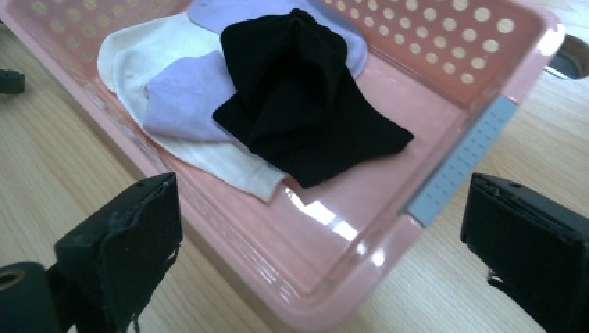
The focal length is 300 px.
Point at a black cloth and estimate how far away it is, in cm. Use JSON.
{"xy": [306, 121], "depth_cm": 19.8}
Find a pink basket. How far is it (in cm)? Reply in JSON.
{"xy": [311, 246], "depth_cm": 20.5}
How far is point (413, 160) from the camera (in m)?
0.222
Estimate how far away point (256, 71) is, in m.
0.208
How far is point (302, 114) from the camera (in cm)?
20.0
